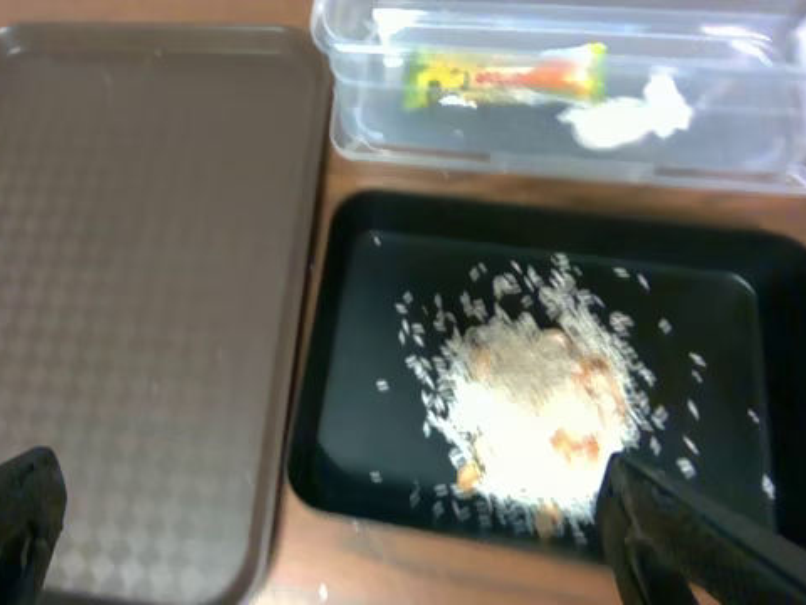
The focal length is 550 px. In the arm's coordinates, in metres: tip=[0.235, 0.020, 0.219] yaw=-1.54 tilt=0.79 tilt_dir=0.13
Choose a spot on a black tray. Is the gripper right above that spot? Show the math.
Black tray: at (734, 279)
Where the gripper would land: (365, 500)
Offset right in the picture ≈ 0.227 m
Offset up in the picture ≈ 0.126 m
Picture right, in the arm's axes = (cos(yaw), sin(yaw)) = (cos(-1.54), sin(-1.54)) = (0.031, -1.000)
Picture up, in the arm's axes = (-sin(yaw), cos(yaw)) = (1.000, 0.031)
Move = offset right × picture right + offset up × picture up = 0.227 × (0.031, -1.000) + 0.126 × (1.000, 0.031) = (0.133, -0.223) m
Goal = tip + move = (0.235, 0.020) + (0.133, -0.223) = (0.368, -0.203) m
Length of the move = √(0.133² + (-0.223)²) = 0.260 m
Lined up (within 0.02 m)? 0.260 ≥ 0.02, so no
